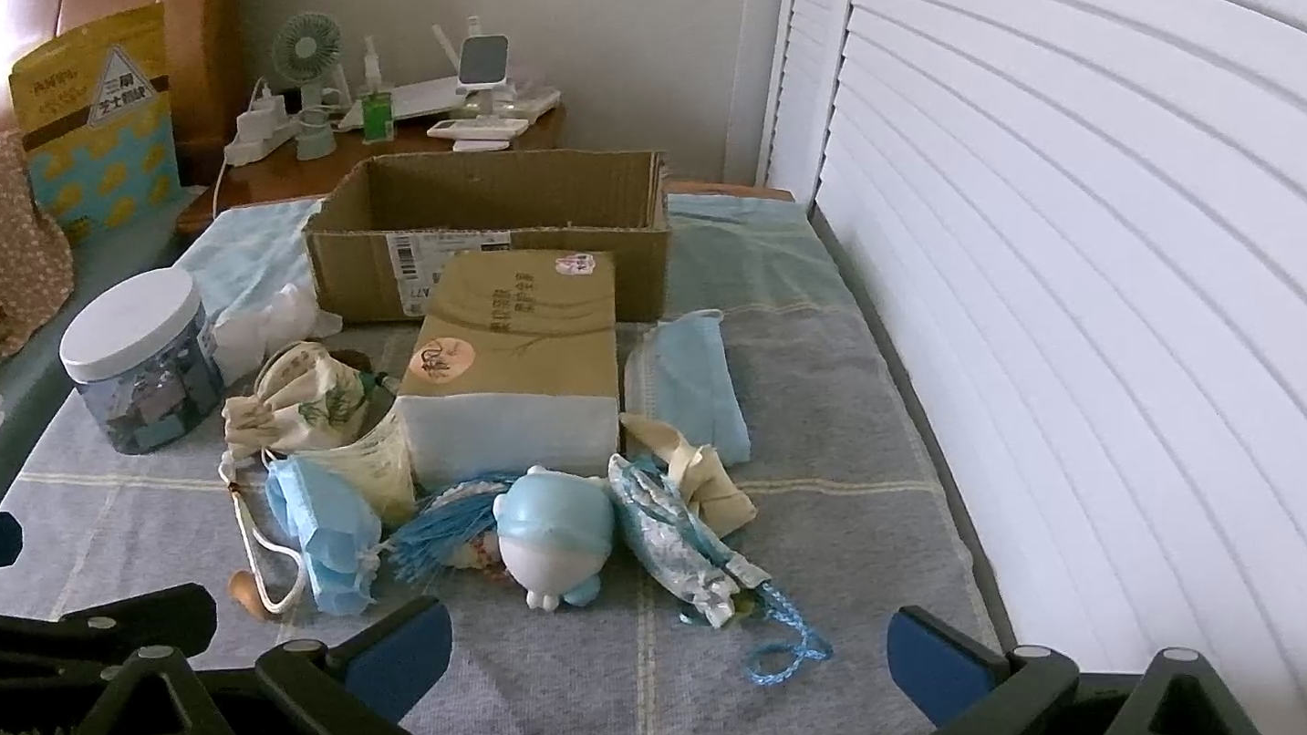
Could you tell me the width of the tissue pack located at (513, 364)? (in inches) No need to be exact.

Around 4 in across.

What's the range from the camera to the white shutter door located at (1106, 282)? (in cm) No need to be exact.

The depth is 22 cm.

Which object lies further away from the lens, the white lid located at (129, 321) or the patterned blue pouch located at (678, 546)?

The white lid is more distant.

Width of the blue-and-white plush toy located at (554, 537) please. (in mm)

About 45 mm across.

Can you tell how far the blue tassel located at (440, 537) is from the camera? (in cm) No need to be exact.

It's roughly 27 cm from the lens.

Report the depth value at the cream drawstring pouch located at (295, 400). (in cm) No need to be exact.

Estimated at 31 cm.

